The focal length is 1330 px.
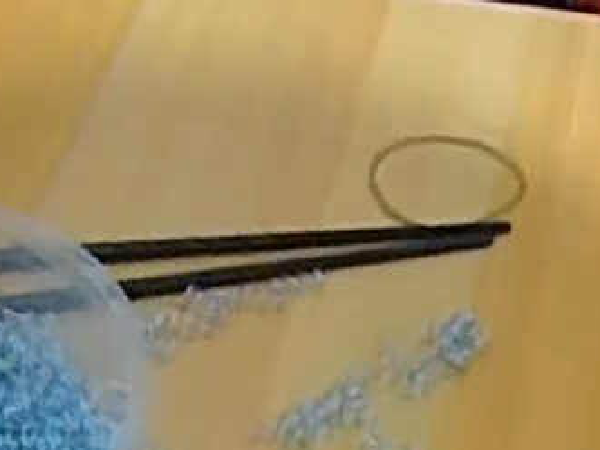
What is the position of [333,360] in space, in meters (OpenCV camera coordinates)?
(0.010, 0.041, 0.404)

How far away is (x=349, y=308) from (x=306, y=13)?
142 mm

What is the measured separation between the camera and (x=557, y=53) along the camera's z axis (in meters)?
0.50

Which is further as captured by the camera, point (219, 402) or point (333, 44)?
point (333, 44)

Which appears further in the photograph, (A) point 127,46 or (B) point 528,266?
(A) point 127,46

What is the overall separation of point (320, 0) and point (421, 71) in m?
0.06

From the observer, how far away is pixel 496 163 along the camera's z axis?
46.1 centimetres

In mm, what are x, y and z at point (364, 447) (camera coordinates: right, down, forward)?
(18, 63, 381)

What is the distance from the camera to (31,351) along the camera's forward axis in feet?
1.23

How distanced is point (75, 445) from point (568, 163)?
0.20 m

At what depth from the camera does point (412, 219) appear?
1.460ft

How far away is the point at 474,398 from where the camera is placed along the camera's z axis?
39.7 cm

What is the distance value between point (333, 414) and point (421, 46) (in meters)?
0.17

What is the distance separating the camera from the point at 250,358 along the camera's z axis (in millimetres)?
402

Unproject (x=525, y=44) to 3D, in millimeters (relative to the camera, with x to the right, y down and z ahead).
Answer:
(82, -66, 502)

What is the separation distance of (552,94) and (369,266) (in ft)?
0.34

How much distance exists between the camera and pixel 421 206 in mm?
448

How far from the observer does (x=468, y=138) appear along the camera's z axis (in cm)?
47.0

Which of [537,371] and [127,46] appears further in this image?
[127,46]

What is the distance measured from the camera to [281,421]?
0.39 m

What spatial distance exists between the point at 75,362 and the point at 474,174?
0.511 ft

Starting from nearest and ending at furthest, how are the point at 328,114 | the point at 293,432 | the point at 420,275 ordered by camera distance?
the point at 293,432, the point at 420,275, the point at 328,114

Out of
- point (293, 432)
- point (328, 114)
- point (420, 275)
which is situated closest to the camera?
point (293, 432)
